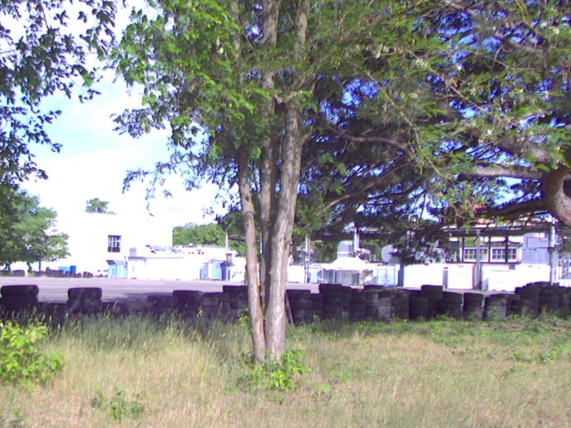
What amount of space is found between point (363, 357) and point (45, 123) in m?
5.00

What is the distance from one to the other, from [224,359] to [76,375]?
2.06 meters

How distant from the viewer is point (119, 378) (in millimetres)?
6628

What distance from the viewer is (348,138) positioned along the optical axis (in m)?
12.6

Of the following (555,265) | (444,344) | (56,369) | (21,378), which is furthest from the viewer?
(555,265)

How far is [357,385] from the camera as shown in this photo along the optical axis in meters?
7.52

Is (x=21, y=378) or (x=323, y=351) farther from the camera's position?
(x=323, y=351)

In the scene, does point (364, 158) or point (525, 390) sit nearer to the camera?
point (525, 390)

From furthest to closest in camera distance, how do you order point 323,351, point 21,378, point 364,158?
point 364,158 → point 323,351 → point 21,378

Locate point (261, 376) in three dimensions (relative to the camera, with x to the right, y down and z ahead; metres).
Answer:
(-0.23, 1.51, 6.43)

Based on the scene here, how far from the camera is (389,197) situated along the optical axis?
56.2 ft

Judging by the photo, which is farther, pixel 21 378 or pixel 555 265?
pixel 555 265

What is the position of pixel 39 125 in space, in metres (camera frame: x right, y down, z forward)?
(-2.64, -0.95, 6.88)

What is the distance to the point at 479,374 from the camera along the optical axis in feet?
26.0

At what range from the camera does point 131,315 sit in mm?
10078

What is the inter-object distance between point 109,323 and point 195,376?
160 inches

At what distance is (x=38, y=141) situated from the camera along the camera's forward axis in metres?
6.92

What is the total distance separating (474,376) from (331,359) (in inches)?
92.5

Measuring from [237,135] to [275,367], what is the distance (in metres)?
2.45

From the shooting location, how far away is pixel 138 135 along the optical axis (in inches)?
309

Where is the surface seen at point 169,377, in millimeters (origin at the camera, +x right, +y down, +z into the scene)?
(-1190, 1629, 6700)

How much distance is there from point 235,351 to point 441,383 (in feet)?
8.46

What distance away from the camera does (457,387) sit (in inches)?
269
